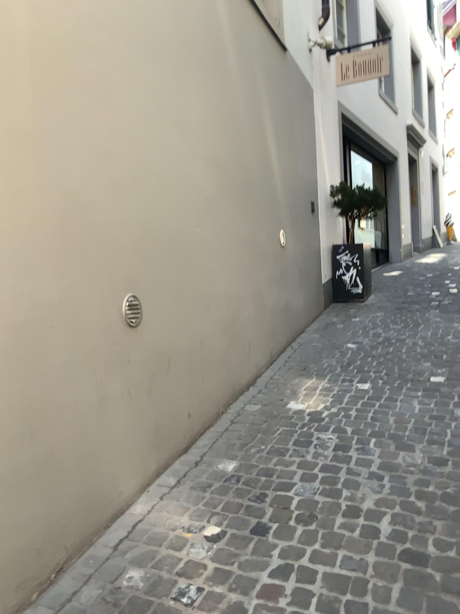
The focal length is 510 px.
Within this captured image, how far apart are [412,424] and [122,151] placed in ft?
6.79

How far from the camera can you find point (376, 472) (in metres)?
2.35

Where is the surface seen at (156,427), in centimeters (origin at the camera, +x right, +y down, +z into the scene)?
(-37, 60, 251)

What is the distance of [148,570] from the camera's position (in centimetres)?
183

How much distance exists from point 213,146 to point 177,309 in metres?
1.18

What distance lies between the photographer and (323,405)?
3.20m

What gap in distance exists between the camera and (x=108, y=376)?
217 cm

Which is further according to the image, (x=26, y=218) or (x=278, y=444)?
(x=278, y=444)

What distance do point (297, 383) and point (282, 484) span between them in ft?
4.54

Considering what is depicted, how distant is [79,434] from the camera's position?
1.98 m

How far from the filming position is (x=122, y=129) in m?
2.31

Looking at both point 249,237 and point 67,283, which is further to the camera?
point 249,237

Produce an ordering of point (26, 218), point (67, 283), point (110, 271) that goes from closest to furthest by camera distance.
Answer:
point (26, 218) → point (67, 283) → point (110, 271)

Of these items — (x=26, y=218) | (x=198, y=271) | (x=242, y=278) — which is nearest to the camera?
(x=26, y=218)

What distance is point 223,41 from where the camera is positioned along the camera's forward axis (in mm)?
3525

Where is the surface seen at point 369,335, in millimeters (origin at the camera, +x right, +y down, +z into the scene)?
(1281, 284, 4727)

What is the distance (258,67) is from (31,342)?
3.45m

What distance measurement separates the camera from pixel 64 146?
76.6 inches

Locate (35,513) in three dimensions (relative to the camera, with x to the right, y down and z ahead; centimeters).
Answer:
(-67, 72, 176)

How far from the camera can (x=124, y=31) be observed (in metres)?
2.34

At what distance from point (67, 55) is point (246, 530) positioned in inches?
78.1

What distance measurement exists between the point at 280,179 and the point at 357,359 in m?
1.81

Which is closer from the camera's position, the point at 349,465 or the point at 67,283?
the point at 67,283
